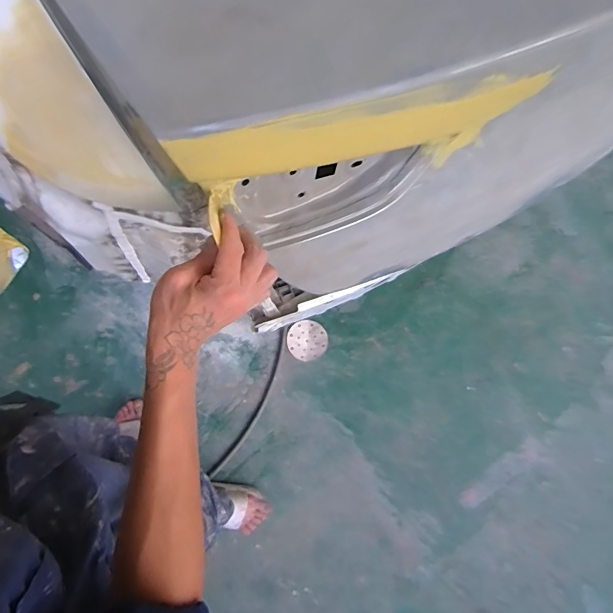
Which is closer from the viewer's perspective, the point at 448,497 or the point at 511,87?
the point at 511,87

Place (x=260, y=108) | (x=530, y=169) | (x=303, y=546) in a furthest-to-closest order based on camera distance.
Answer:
(x=303, y=546)
(x=530, y=169)
(x=260, y=108)

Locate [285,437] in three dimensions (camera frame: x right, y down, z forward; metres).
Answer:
(-0.074, 0.421, 1.353)

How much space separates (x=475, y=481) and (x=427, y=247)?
1110 millimetres

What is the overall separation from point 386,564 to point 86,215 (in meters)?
1.248

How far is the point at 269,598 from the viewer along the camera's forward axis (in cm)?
122.8

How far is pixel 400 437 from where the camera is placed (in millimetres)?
1364

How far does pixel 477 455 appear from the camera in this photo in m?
1.394

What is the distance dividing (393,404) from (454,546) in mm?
436

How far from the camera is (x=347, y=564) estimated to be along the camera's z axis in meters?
1.252

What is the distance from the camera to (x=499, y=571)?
1.337 metres

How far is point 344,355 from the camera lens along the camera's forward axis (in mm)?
1422

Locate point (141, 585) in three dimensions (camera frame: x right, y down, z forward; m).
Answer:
(-0.127, 0.211, 0.314)

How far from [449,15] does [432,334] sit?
4.133 ft

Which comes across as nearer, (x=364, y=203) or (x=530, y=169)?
(x=364, y=203)

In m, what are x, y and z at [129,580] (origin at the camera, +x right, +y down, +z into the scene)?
(-0.138, 0.211, 0.319)

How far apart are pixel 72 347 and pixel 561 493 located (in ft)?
5.288

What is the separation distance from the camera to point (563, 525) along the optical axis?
1349mm

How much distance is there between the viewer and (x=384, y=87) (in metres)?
0.318

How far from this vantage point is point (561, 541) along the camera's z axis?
1328 mm

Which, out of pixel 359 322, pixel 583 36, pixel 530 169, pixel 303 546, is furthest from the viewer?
pixel 359 322

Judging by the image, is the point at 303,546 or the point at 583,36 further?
the point at 303,546

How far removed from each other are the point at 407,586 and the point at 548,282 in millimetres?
1132
